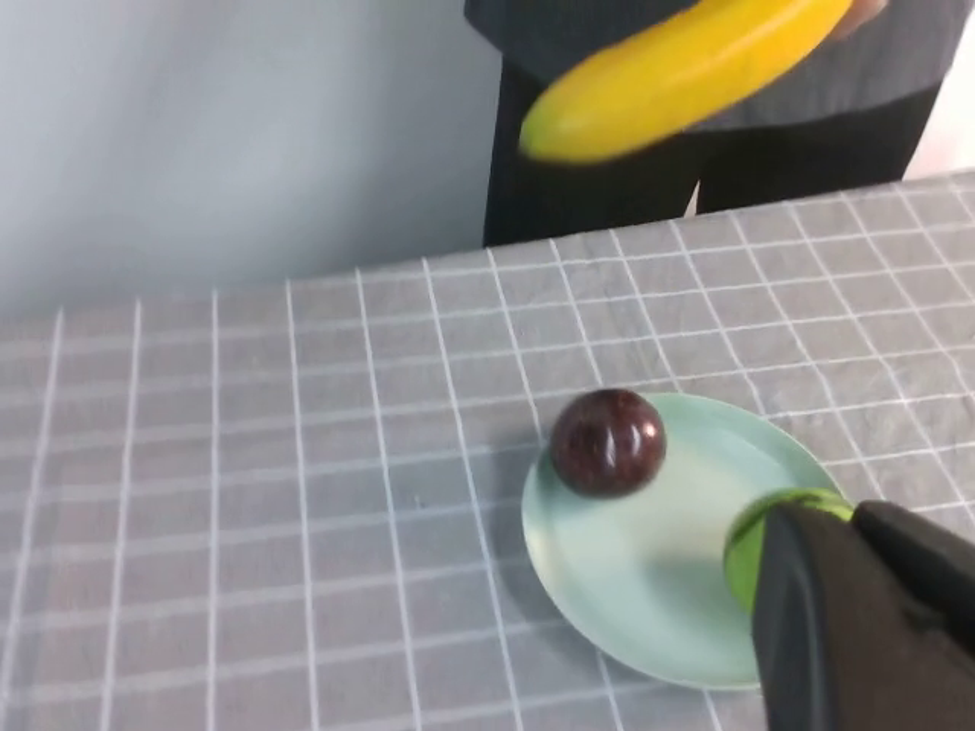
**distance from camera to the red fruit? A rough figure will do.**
51 cm or so.

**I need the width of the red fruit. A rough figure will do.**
7 cm

